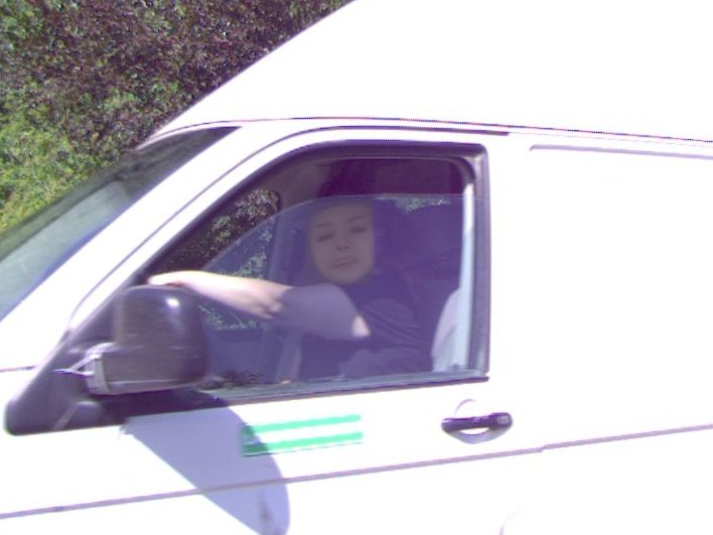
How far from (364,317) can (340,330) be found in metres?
0.06

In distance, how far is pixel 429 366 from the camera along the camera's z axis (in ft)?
7.47

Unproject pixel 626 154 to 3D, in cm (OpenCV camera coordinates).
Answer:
(77, -31, 275)

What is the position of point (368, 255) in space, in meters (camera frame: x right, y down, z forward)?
(0.03, -0.03, 2.49)

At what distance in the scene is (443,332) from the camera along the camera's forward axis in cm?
224

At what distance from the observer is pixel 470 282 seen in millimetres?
2870

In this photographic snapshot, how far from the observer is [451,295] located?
239 cm

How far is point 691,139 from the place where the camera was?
9.43 feet

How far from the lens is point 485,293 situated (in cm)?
251

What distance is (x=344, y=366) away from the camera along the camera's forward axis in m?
2.29

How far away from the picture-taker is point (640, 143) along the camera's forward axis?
271 centimetres

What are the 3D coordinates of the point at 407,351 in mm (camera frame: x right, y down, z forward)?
(119, 185, 2290)

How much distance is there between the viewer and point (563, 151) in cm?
264
